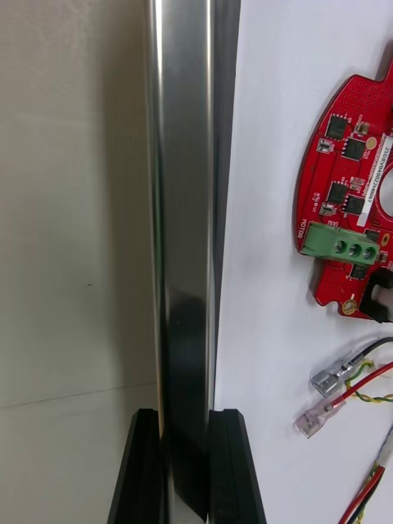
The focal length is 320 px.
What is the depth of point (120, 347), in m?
0.121
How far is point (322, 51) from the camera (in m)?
0.118
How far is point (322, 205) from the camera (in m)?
0.125
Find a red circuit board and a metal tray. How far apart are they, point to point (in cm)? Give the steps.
Red circuit board: at (344, 205), depth ≈ 12.7 cm
Metal tray: at (182, 205), depth ≈ 6.6 cm
Gap across the image ≈ 6.3 cm
Depth gap = 12.7 - 6.6 = 6.1 cm
Straight-line distance = √(gap across the image² + depth gap²) = √(6.3² + 6.1²) = 8.8 cm
